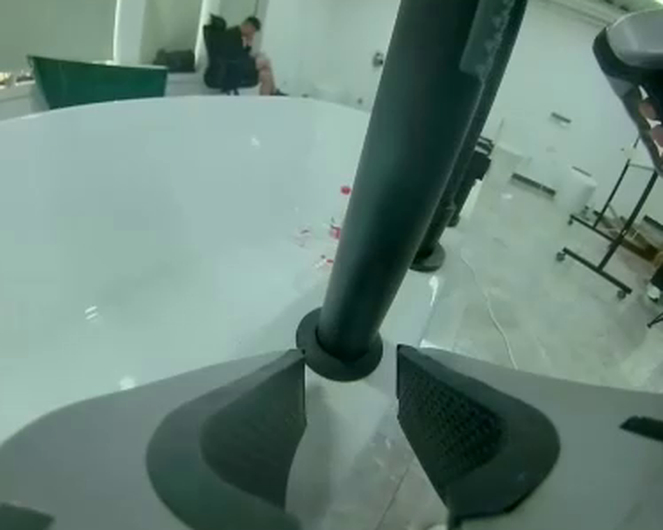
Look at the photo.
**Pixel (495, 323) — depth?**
96.8 cm

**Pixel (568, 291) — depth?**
120.6 cm

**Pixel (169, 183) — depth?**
61.0 cm

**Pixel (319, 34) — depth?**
324.0 cm

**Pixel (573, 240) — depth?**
178.7 cm

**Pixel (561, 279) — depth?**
129.0 cm

